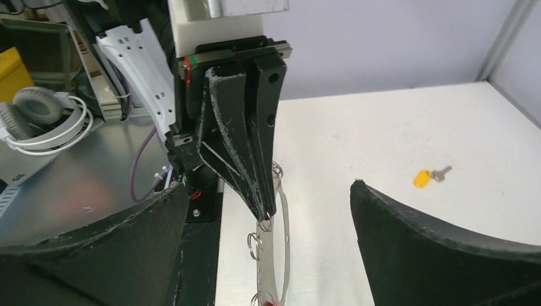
How far away does pixel [330, 102] sit from the point where this was shot?
[a] 56.5 inches
[b] 28.7 inches
b
Pixel [263, 109] is how far from the camera?
[a] 7.5 inches
[b] 4.8 inches
a
What distance separates pixel [315, 95] from the camera?
[a] 17.5 inches
[b] 5.3 inches
[c] 9.7 inches
[d] 31.7 inches
d
What distance is pixel [140, 290] from the camera at?
[a] 3.7 inches
[b] 5.8 inches
[c] 2.4 inches
a
Pixel [273, 25] or pixel [178, 64]: which one is farther away from the camera?
[a] pixel [273, 25]
[b] pixel [178, 64]
a
If I drew a straight line from pixel [393, 257] to pixel [273, 25], how long would it be?
[a] 26.4 inches
[b] 88.0 inches
[c] 160.6 inches
[d] 48.2 inches
a
the depth at pixel [393, 257]?
[a] 3.8 inches
[b] 6.1 inches
a
